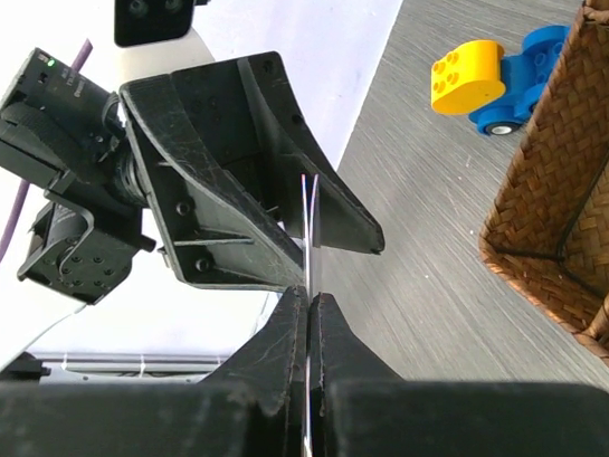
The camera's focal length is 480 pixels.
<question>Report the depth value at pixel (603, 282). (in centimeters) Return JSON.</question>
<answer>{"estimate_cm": 30.5}</answer>
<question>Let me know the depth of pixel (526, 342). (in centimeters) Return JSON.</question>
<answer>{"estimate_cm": 35.6}</answer>
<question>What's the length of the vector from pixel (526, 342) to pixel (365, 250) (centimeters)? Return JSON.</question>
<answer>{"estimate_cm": 20.7}</answer>
